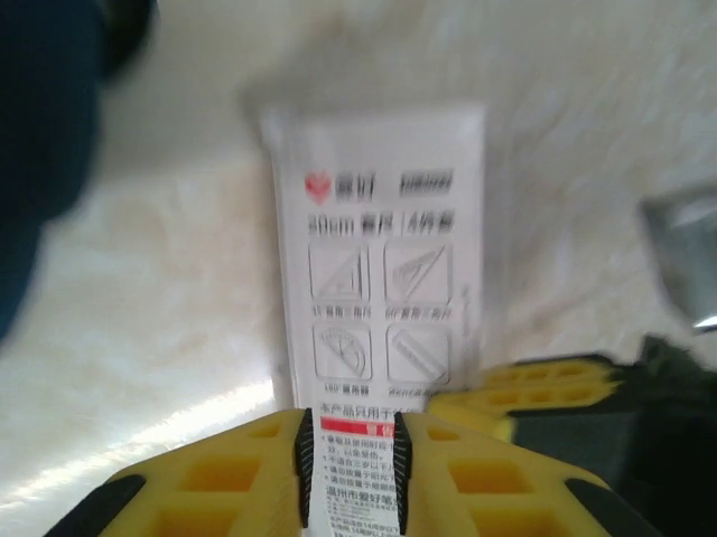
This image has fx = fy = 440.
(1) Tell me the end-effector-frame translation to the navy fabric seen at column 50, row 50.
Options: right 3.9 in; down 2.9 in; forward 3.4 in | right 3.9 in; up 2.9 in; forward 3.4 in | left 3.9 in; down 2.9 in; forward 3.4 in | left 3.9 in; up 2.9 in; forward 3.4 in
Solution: left 3.9 in; up 2.9 in; forward 3.4 in
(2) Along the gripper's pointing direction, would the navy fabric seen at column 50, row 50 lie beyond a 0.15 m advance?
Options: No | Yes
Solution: No
